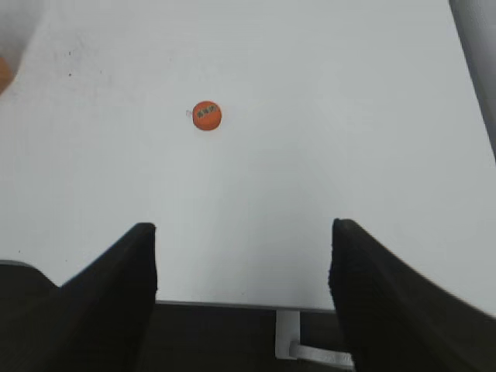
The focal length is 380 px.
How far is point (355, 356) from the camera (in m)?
0.104
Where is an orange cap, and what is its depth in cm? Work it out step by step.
Location: (207, 115)
Edges: (192, 115), (221, 115)
Span in the image = 221 - 192 = 29 px
Physical span: about 2.8 cm
Depth = focal length * physical span / span in the image = 380 * 2.8 / 29 = 36.7 cm
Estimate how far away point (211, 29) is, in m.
0.448
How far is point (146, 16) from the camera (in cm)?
45.1
